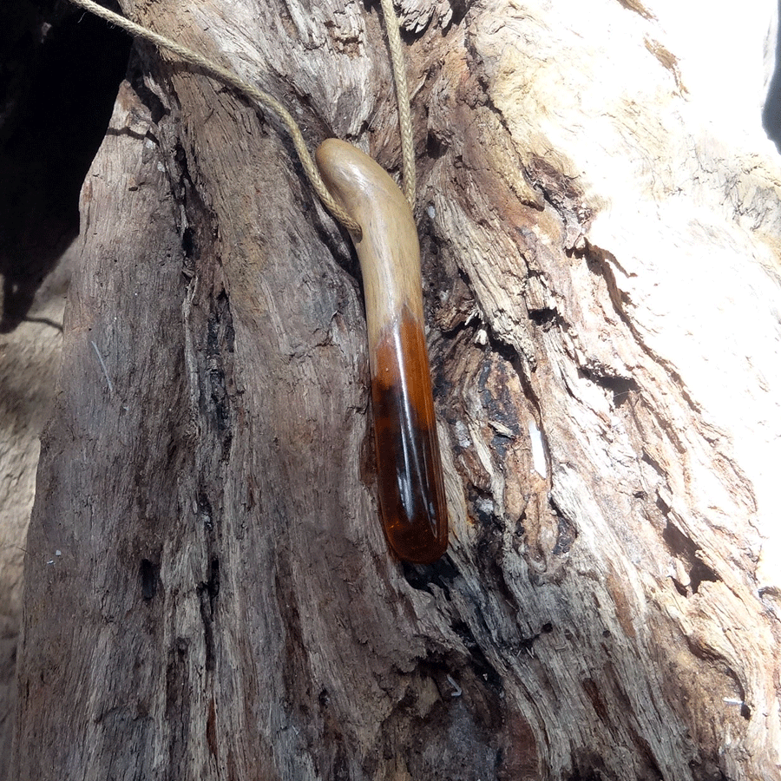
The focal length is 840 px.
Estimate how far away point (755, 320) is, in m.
0.13
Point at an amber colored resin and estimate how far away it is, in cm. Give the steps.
Location: (408, 443)
Opposite edges: (403, 311), (418, 563)
Size in pixels = sqrt((418 - 403)**2 + (563 - 311)**2) = 252 px
Actual size ~ 4.4 cm
Depth = focal length * actual size / size in pixels = 840 * 4.4 / 252 = 14.7 cm
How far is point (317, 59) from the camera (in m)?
0.17
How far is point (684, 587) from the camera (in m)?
0.13
